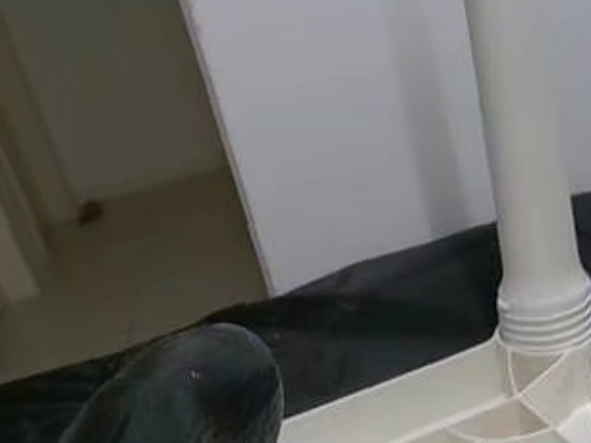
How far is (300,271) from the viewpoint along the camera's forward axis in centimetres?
54.2

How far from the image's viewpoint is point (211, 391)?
8.2 centimetres

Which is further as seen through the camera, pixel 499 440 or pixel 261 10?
pixel 261 10

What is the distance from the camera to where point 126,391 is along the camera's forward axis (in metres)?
0.076

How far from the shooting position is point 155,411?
0.073 m

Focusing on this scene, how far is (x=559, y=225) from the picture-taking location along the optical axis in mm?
340

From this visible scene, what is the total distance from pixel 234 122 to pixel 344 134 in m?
0.071

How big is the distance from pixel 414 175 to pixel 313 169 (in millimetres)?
69

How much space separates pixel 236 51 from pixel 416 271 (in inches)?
7.02

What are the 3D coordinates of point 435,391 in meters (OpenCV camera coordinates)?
(0.064, 0.077, 0.350)

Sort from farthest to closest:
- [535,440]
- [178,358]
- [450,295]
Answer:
1. [450,295]
2. [535,440]
3. [178,358]

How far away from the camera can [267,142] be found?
1.711 ft

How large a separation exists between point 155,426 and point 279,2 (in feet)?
1.500

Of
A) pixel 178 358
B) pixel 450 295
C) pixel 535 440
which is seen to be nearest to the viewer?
pixel 178 358

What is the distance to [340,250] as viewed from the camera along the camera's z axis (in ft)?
1.780

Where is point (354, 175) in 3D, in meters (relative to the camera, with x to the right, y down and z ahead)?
(0.040, -0.030, 0.532)

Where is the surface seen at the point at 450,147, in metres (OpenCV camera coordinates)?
(0.106, -0.049, 0.536)

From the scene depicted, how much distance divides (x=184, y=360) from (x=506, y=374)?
0.291m

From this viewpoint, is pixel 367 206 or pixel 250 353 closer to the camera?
pixel 250 353

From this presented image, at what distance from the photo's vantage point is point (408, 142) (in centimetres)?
53.2

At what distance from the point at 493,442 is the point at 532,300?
0.068 metres

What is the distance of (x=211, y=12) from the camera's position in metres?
0.500

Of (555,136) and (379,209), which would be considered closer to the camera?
(555,136)
